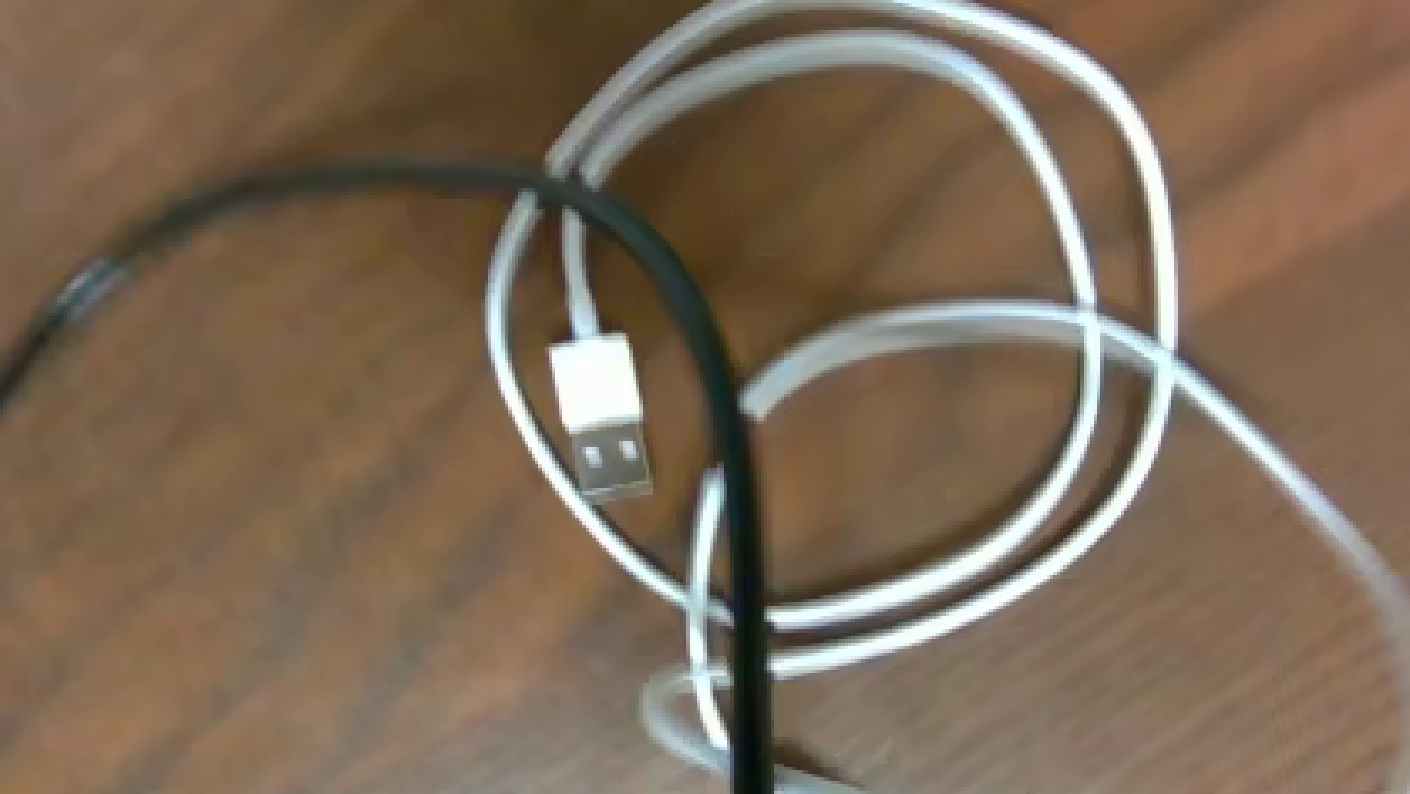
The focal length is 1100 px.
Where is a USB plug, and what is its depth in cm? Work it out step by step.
Location: (597, 371)
Edges: (589, 341), (616, 500)
Size in the image = sqrt((616 - 589)**2 + (500 - 341)**2) = 161 px
Physical size ~ 2.8 cm
Depth = focal length * physical size / size in the image = 1100 * 2.8 / 161 = 19.1 cm
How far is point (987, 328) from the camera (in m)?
0.183
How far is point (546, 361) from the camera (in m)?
0.190
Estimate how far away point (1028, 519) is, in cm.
18.4
